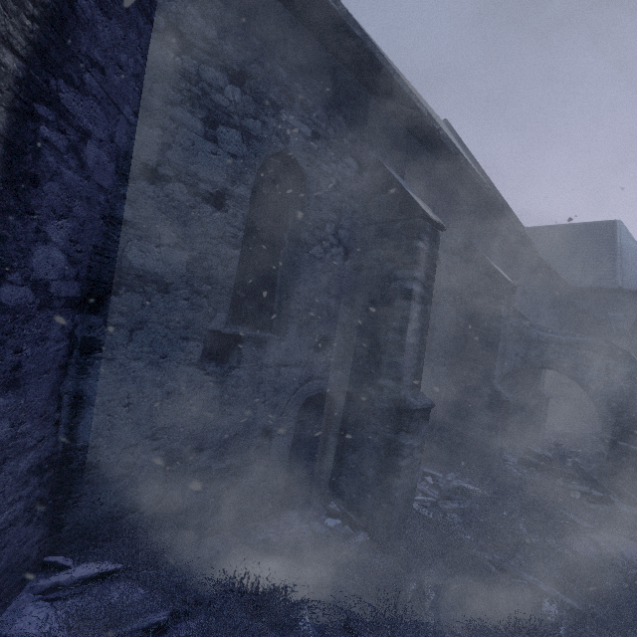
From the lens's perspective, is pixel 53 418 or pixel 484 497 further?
pixel 484 497

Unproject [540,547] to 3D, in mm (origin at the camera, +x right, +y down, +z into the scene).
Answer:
(3470, 3579, 4969)

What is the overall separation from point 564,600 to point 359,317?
459 cm

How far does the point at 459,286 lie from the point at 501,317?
130cm

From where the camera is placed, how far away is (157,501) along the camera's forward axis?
381 cm

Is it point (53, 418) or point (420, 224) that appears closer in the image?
point (53, 418)

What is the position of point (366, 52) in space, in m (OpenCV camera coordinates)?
(0.69, -3.80, 4.55)

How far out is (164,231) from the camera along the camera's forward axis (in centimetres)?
356

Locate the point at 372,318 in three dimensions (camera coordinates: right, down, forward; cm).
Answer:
(91, -1, 534)

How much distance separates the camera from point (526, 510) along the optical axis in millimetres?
6027

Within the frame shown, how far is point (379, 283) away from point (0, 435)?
4.74 meters

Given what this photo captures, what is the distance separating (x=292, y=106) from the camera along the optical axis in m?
4.50

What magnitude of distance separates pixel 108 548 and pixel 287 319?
3.37 m

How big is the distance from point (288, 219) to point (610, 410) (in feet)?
30.5

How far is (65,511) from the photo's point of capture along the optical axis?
10.5 ft

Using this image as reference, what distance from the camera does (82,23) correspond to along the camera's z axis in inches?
96.3

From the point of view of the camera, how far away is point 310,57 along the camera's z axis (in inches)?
182

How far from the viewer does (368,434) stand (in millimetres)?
5094

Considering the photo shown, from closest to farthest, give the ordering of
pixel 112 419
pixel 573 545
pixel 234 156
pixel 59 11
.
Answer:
pixel 59 11 → pixel 112 419 → pixel 234 156 → pixel 573 545

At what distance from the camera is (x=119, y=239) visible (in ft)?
10.8

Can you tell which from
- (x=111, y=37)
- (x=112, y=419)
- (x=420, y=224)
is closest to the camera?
(x=111, y=37)

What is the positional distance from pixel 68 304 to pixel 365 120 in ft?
17.1

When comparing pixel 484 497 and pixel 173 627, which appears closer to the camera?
pixel 173 627
